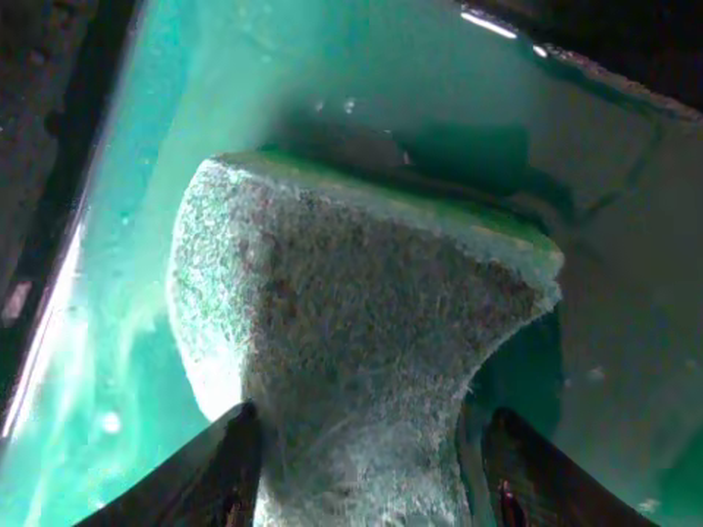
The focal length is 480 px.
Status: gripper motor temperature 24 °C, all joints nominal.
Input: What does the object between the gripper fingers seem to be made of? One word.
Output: Sponge
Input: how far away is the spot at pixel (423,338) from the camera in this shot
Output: 0.081 m
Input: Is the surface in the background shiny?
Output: Yes, it shows bright reflections.
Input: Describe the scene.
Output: A rough-textured, greyish-green piece that looks like a sponge sits between two dark gripper fingers. Below it is a shiny green surface with bright reflections and shadows. Dark areas show at the top right and along the left side.
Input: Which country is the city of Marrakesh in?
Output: Morocco
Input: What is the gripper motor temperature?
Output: 24 °C
